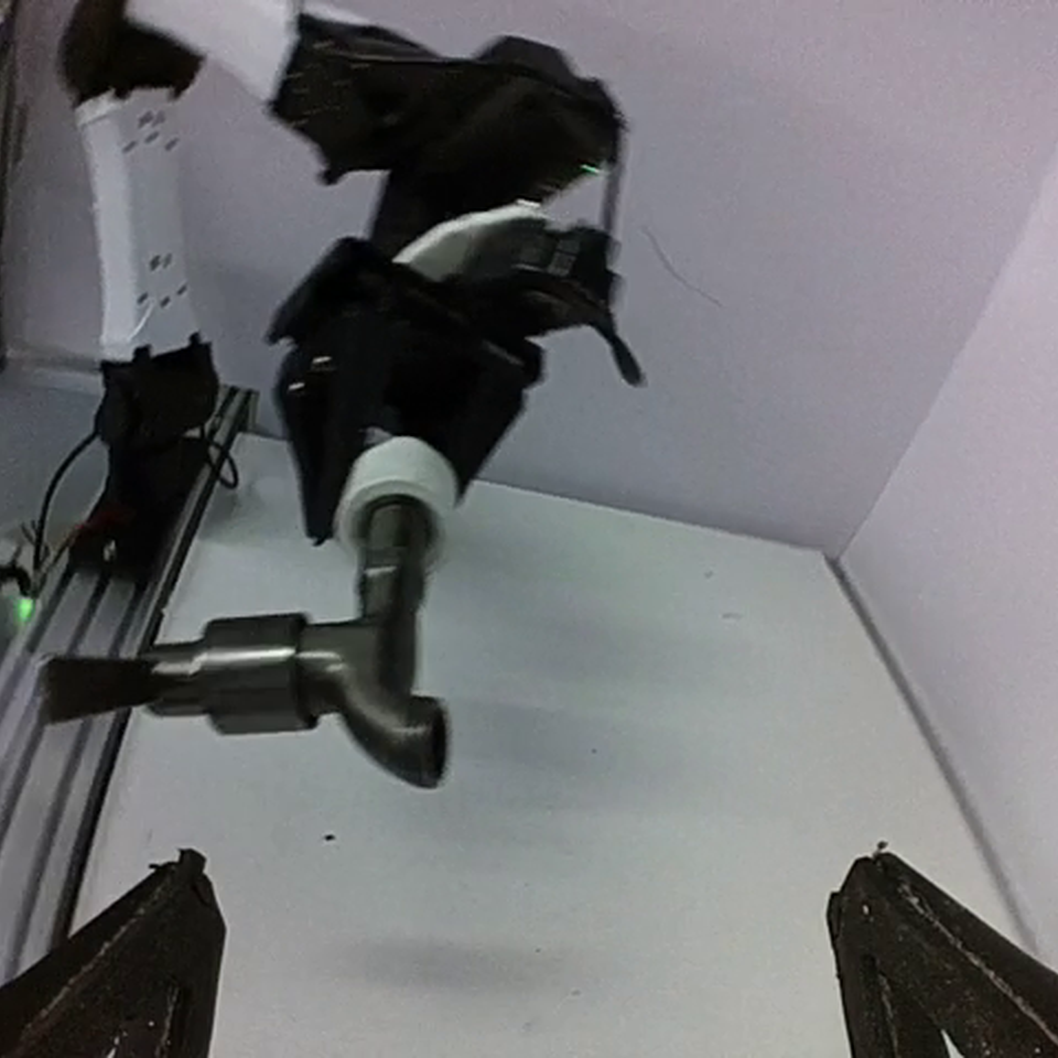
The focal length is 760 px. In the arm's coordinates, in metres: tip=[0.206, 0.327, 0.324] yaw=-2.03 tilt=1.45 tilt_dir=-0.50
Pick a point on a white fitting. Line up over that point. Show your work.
White fitting: pixel (406, 468)
Going straight down, the gripper lands: below the image
Error right in the image ≈ -0.031 m
Error up in the image ≈ 0.154 m
Image right, in the arm's axes = (cos(yaw), sin(yaw)) = (cos(-2.03), sin(-2.03)) = (-0.443, -0.896)
Image up, in the arm's axes = (-sin(yaw), cos(yaw)) = (0.896, -0.443)
Move = error right × image right + error up × image up = -0.031 × (-0.443, -0.896) + 0.154 × (0.896, -0.443) = (0.152, -0.040) m
Target = tip + move = (0.206, 0.327) + (0.152, -0.040) = (0.358, 0.287) m
Distance to move = √(0.152² + (-0.040)²) = 0.157 m
Lined up already (within 0.02 m)? 0.157 ≥ 0.02, so no
